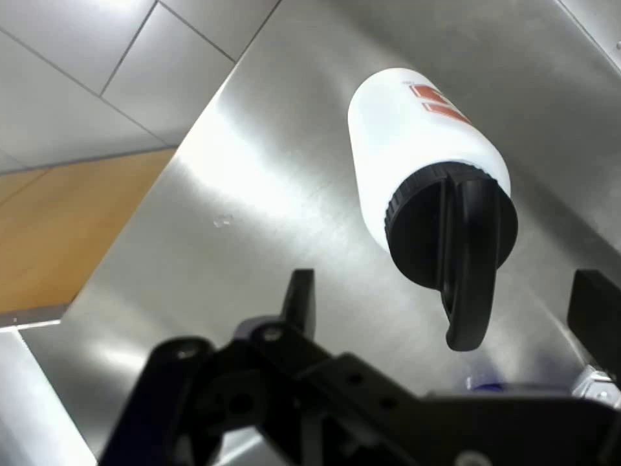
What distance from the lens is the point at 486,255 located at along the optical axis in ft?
0.647

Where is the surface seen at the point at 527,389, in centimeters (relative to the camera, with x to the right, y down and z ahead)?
(30.4, 21.9, 64.1)

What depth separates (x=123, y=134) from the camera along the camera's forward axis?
132.4 centimetres

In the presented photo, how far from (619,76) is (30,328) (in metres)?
0.691

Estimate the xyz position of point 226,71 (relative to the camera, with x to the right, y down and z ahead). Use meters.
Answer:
(-0.211, -0.410, 1.231)

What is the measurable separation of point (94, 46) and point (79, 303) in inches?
34.54

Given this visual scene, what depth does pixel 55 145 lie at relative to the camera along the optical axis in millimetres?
1340

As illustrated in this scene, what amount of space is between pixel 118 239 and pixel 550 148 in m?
0.464

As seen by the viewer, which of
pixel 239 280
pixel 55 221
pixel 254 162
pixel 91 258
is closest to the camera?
pixel 254 162

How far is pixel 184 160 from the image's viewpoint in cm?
48.1

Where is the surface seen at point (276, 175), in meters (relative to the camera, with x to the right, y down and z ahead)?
(-0.034, -0.059, 0.491)

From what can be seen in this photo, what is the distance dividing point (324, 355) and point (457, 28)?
0.400 m

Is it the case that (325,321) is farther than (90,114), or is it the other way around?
(90,114)

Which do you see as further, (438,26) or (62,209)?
(62,209)

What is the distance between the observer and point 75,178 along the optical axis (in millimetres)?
1128

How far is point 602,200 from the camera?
0.498 meters

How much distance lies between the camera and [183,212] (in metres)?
0.513

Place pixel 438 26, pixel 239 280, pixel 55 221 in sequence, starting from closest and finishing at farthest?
pixel 438 26 < pixel 239 280 < pixel 55 221

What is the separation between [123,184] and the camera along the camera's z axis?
103.6 centimetres

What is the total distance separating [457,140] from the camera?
25.1cm

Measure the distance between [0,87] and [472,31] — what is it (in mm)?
1263

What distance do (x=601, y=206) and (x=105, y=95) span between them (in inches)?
46.86

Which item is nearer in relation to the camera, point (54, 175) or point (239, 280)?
point (239, 280)
